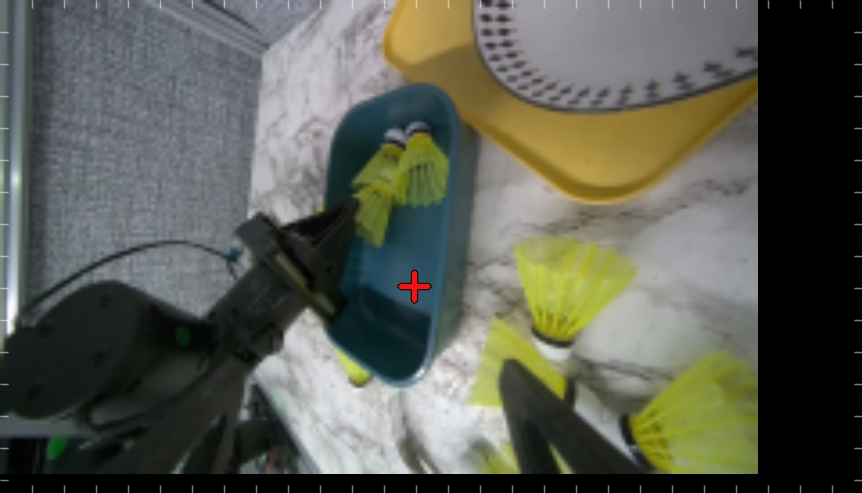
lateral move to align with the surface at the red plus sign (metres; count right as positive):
0.048
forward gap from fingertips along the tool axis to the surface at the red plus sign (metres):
0.176
